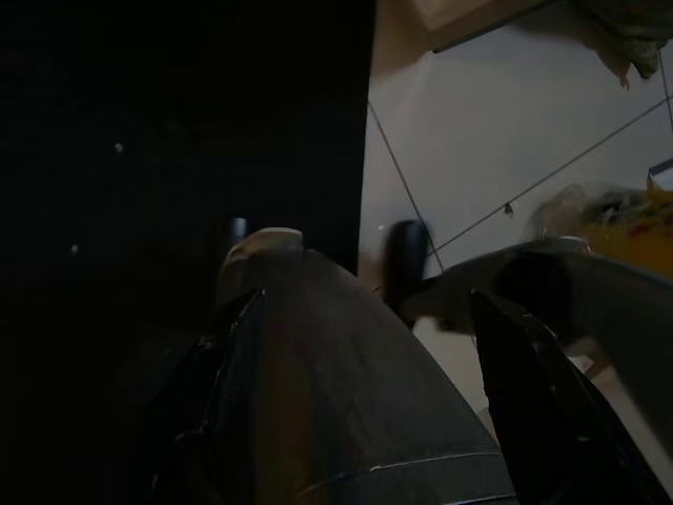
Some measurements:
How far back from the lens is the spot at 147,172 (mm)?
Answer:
551 millimeters
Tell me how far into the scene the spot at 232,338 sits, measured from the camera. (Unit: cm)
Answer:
8.7 centimeters
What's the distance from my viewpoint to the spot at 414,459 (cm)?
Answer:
10.3 centimeters
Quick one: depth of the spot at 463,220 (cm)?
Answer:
71.9 centimeters
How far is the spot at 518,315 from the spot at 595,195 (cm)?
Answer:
86.3 centimeters
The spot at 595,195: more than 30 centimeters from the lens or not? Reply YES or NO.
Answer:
YES
